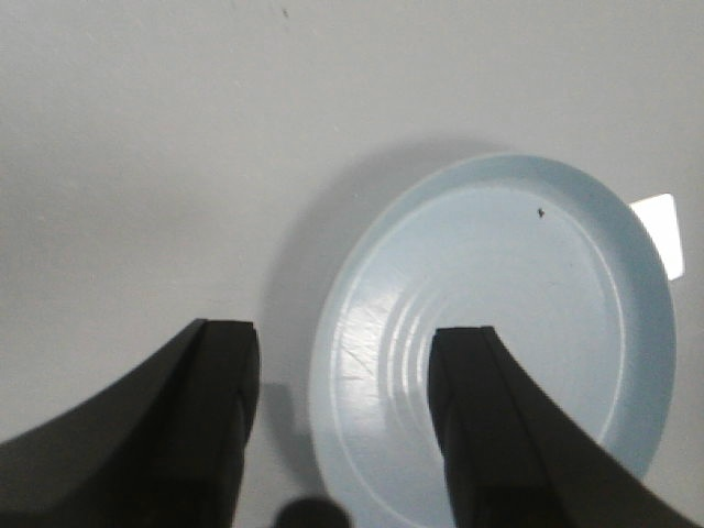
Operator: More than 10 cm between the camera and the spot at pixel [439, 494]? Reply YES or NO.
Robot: YES
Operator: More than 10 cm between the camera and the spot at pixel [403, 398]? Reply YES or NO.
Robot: YES
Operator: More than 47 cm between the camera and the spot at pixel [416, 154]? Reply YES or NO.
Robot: NO
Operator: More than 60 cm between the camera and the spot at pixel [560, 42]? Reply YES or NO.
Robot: NO
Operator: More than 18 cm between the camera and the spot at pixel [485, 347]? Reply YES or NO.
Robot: NO
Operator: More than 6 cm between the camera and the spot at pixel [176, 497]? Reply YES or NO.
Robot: YES
